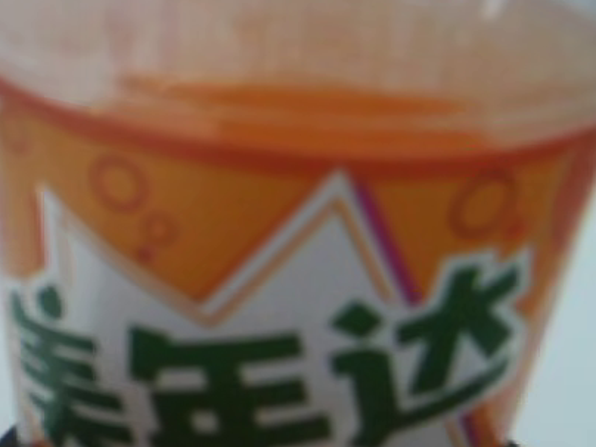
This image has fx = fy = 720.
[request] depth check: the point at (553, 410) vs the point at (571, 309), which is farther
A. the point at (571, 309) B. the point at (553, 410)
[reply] A
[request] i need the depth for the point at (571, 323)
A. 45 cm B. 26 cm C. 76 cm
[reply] B
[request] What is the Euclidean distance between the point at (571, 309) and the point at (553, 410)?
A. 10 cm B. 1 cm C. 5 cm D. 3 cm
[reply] C
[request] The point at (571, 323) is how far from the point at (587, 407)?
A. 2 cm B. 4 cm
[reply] B
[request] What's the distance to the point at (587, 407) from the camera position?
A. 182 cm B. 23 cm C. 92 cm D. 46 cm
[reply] B
